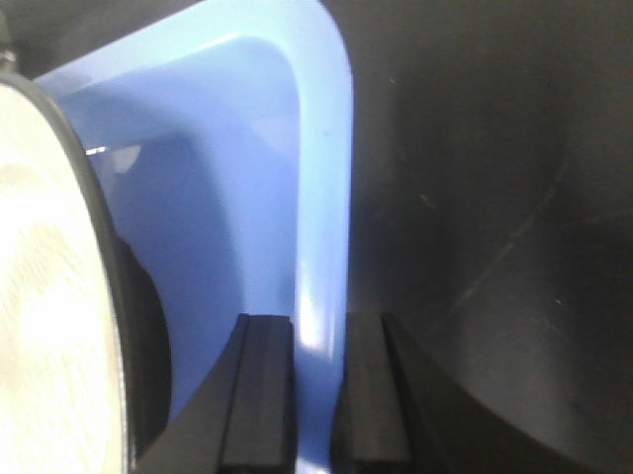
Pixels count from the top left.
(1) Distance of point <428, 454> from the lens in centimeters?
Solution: roughly 6.8cm
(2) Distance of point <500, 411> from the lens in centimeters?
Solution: roughly 21.2cm
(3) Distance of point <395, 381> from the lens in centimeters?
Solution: roughly 8.8cm
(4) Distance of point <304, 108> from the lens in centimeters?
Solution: roughly 11.1cm
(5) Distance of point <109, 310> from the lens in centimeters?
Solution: roughly 10.9cm
